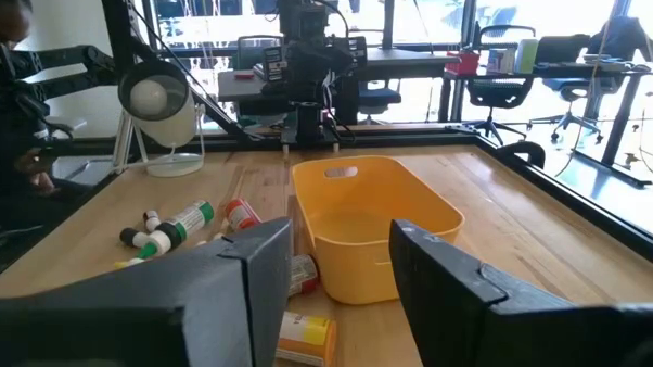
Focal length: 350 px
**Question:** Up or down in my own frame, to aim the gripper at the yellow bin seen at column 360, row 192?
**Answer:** Go down.

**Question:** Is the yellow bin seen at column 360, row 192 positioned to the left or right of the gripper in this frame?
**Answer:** Should be right.

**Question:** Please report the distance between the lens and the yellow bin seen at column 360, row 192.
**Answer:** 49.3 cm.

